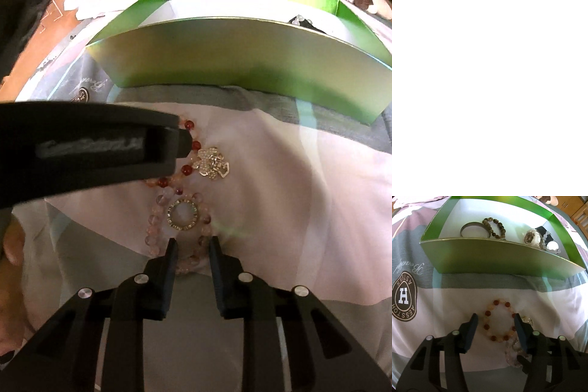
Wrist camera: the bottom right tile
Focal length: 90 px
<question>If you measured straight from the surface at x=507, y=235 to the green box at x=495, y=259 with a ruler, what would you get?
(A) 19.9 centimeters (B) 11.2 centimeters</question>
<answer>B</answer>
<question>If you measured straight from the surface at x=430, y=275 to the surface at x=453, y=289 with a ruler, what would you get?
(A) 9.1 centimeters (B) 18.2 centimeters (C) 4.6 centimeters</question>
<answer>C</answer>
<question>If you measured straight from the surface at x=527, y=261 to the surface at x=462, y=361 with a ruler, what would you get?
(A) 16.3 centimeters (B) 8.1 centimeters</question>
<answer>A</answer>
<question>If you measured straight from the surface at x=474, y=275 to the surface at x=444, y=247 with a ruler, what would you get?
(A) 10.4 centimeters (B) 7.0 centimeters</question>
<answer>B</answer>
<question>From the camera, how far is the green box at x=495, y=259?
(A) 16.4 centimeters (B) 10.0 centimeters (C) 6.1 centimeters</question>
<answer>B</answer>
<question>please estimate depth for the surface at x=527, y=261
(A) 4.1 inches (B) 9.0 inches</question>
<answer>A</answer>
